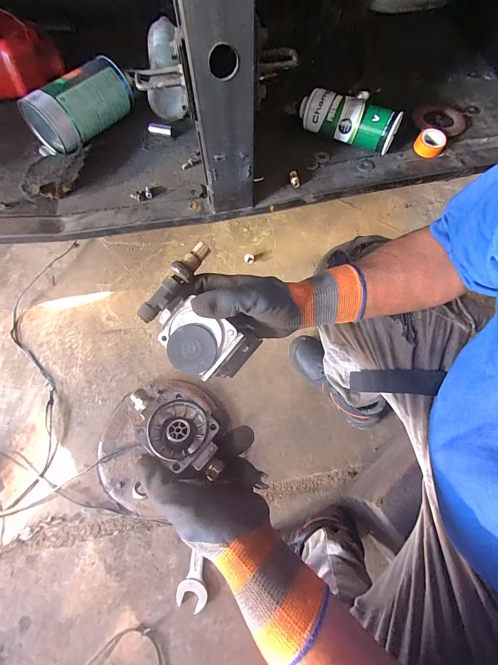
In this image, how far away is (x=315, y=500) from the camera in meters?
0.667

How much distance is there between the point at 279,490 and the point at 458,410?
50.0 centimetres

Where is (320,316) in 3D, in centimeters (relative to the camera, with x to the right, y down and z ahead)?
(7.8, -1.8, 31.7)

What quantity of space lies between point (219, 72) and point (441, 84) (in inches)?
24.73

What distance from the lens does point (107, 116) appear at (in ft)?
1.746

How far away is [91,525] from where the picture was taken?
64.5 centimetres

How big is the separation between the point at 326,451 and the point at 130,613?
1.726ft

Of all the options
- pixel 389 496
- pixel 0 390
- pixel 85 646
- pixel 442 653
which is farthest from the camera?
pixel 0 390

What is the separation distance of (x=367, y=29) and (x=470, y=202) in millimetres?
501

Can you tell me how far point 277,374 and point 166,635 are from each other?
57.7cm

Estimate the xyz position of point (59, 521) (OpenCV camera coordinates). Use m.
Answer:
(-0.423, 0.421, 0.645)

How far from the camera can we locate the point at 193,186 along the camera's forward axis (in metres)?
0.513

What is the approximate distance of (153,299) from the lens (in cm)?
30.0

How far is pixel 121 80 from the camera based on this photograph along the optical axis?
0.542m

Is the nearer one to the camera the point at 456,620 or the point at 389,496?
the point at 456,620

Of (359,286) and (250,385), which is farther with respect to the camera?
(250,385)

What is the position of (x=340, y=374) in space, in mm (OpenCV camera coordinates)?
(180, 84, 571)

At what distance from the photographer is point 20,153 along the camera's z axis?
1.725ft

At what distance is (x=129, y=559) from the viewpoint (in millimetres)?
623

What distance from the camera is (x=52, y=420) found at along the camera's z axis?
729mm

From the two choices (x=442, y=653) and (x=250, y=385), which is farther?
(x=250, y=385)

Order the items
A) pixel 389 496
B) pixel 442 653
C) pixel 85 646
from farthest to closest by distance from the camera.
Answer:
pixel 85 646
pixel 389 496
pixel 442 653

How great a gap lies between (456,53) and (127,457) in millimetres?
1113
